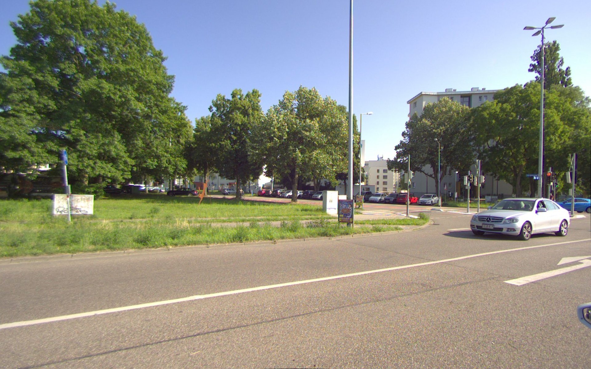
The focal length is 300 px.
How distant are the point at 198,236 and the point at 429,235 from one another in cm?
771

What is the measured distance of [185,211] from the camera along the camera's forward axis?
1834 cm

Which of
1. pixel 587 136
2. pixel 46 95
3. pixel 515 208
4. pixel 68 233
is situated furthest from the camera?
pixel 587 136

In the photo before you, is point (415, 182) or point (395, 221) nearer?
point (395, 221)

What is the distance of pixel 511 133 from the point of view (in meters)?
49.2

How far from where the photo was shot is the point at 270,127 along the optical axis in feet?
87.8

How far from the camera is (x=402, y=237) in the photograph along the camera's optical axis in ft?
32.8

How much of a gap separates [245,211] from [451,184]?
62.1 metres

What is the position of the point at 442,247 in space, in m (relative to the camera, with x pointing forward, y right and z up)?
(8.29, 3.95, -1.59)

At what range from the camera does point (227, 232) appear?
916cm

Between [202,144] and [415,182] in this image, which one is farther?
[415,182]

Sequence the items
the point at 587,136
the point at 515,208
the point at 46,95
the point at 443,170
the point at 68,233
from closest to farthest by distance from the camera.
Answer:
the point at 68,233 < the point at 515,208 < the point at 46,95 < the point at 587,136 < the point at 443,170

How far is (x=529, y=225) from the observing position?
34.9ft

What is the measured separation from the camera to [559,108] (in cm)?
4118

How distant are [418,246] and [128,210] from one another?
16246 millimetres

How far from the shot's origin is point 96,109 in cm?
3176

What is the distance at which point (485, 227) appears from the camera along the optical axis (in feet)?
39.0

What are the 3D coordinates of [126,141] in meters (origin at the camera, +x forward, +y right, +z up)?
(35.04, -19.83, 5.05)

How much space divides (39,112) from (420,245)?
4215 centimetres

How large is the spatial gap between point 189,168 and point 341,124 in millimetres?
28290

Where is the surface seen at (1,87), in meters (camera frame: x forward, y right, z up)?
(28.30, -27.63, 8.88)

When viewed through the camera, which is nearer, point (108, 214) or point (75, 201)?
point (75, 201)

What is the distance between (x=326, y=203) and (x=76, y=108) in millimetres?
24867
